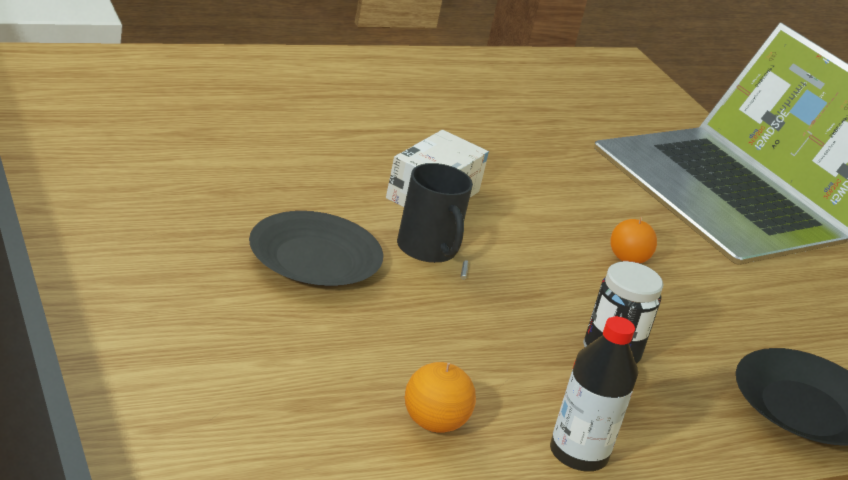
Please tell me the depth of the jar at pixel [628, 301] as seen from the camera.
Approx. 1.58 m.
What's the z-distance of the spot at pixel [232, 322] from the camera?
Approx. 1.56 m.
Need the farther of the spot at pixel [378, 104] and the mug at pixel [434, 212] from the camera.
The spot at pixel [378, 104].
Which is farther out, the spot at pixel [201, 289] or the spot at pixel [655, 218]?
The spot at pixel [655, 218].
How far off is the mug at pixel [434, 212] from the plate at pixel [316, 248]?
Approx. 0.15 m.
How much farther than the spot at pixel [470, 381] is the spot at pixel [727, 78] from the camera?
Approx. 3.16 m.
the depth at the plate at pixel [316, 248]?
Approx. 1.72 m.
